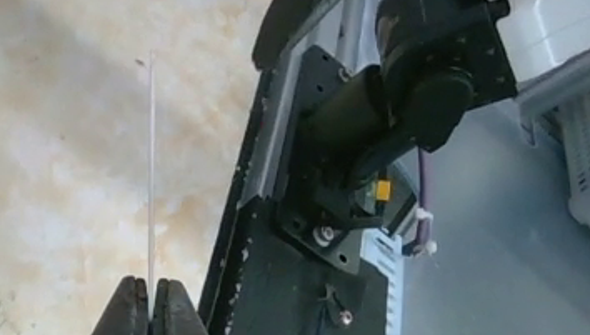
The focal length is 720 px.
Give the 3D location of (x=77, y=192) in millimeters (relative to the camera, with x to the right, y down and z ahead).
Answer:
(-112, 13, 356)

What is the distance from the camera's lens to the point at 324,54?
58.9 centimetres

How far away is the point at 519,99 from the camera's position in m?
0.847

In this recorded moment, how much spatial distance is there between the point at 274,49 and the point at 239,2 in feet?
1.077

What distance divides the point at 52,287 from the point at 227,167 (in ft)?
0.532

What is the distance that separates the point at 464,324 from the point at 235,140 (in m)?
0.219

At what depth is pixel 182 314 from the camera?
119 millimetres

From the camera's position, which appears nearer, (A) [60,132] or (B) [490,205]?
(A) [60,132]

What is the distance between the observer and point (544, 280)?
2.215 ft

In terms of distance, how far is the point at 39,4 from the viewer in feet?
1.326

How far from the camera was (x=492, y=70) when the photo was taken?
1.415ft

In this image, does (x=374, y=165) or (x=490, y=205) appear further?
(x=490, y=205)

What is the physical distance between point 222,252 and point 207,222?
0.78 inches

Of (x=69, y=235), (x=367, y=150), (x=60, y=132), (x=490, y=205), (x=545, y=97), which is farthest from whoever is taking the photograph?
(x=545, y=97)

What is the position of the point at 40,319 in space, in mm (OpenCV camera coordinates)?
(-114, 68, 306)

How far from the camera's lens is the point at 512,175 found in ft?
2.433

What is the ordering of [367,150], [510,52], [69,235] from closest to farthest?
[69,235], [510,52], [367,150]

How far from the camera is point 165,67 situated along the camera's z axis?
1.504ft

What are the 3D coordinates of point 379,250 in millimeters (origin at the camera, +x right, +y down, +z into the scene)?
(55, 58, 515)

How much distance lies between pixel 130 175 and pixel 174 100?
7.6cm

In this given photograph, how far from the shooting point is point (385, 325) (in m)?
0.476

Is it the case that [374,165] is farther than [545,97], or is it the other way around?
[545,97]

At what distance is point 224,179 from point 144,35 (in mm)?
108
